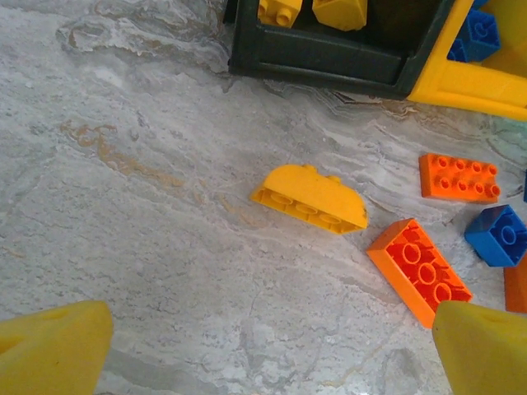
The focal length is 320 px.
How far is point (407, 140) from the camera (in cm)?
24.3
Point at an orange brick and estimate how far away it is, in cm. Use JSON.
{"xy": [420, 271], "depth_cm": 20.4}
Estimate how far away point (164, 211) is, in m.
0.180
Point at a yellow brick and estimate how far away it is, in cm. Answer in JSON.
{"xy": [309, 197], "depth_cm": 17.3}
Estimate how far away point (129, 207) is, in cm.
17.4
